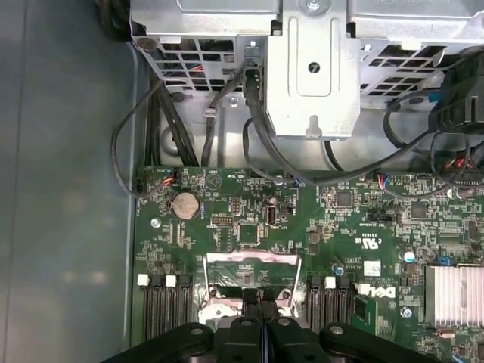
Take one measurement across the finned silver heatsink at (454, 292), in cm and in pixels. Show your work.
Actual size ~ 4.3 cm
Edge pixels: (454, 267), (454, 325)
Size in pixels = 325 - 267 = 58 px
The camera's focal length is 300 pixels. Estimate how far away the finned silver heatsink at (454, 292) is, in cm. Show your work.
Depth = focal length * actual size / size in pixels = 300 * 4.3 / 58 = 22.2 cm
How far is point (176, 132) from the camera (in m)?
0.243
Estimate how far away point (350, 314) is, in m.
0.223
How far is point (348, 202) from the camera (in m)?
0.232
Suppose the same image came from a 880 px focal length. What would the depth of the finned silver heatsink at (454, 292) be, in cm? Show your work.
Depth = focal length * actual size / size in pixels = 880 * 4.3 / 58 = 65.2 cm
